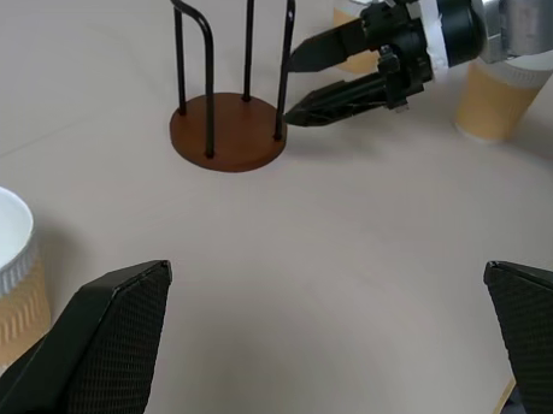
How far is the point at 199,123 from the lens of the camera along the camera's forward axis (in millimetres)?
419

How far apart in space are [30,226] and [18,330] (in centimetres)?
6.1

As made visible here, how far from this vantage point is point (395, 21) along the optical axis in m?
0.33

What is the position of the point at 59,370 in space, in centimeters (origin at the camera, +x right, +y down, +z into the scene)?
(-2.9, 2.2, 6.1)

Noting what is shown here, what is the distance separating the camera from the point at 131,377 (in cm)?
7.8

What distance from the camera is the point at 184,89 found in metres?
0.46

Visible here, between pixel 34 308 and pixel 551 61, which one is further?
pixel 551 61

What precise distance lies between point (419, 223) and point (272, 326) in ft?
0.49

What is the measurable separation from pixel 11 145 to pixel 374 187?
0.30 m

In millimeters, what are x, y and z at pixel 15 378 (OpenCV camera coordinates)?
(-35, 23, 61)

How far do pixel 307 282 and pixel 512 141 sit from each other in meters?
0.27

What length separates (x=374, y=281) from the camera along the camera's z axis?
328mm

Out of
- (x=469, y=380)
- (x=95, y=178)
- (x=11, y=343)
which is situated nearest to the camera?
(x=11, y=343)

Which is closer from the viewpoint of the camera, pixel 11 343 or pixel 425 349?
pixel 11 343

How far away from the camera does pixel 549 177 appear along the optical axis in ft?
1.40

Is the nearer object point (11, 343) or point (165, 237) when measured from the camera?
point (11, 343)

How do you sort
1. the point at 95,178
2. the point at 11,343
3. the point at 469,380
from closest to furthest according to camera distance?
1. the point at 11,343
2. the point at 469,380
3. the point at 95,178

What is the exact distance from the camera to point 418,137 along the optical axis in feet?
1.47

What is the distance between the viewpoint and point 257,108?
0.44 metres

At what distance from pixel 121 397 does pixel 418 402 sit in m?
0.24

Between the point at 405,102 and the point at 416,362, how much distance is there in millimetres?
183

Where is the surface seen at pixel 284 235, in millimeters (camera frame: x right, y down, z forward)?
(6, 21, 348)

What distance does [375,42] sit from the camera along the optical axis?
338 millimetres
